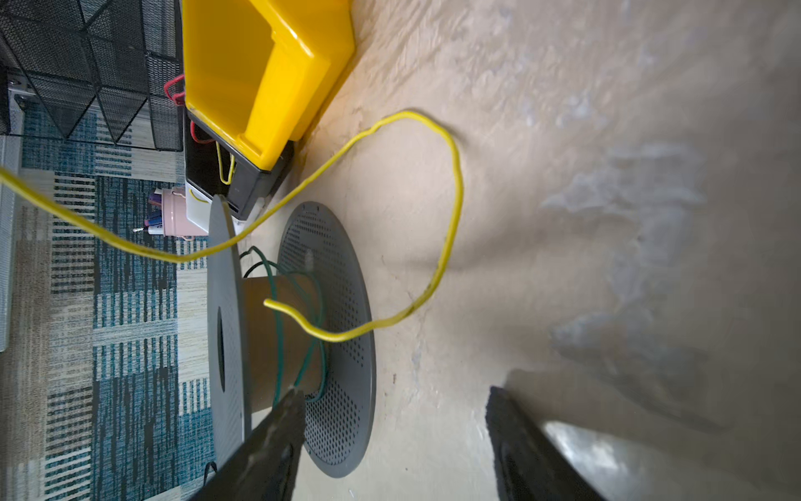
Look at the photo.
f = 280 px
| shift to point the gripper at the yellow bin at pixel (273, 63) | left: 3in; up: 4in |
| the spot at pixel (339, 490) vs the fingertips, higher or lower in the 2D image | lower |
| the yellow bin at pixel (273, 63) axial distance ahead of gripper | 5in |
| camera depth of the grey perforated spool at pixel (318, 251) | 8in |
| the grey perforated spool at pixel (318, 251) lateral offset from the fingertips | left: 2in |
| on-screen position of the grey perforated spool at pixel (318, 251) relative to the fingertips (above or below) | above |
